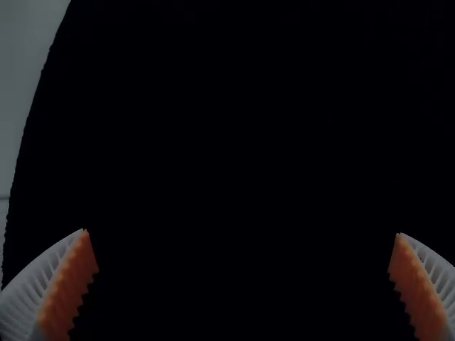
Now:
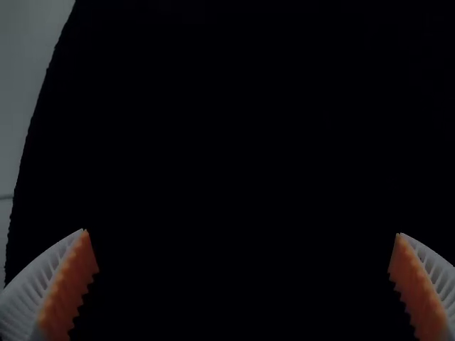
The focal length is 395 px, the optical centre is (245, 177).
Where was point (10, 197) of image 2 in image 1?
[6, 197]
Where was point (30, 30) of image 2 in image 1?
[25, 31]
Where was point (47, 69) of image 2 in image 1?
[42, 71]
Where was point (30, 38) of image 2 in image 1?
[25, 39]
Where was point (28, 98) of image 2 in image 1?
[24, 98]
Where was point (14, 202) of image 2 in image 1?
[10, 202]
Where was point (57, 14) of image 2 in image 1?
[52, 14]
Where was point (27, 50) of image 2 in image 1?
[22, 51]
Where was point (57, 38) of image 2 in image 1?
[52, 38]
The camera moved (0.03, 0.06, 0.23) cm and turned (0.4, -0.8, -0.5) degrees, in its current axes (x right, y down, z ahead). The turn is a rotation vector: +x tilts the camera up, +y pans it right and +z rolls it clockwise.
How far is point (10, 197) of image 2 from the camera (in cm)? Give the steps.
Same point in image 1: (6, 197)
Lens distortion: too large to triangulate
Depth ≈ 26.2 cm
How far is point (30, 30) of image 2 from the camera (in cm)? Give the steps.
Same point in image 1: (25, 31)
Lens distortion: too large to triangulate
Depth ≈ 37.6 cm
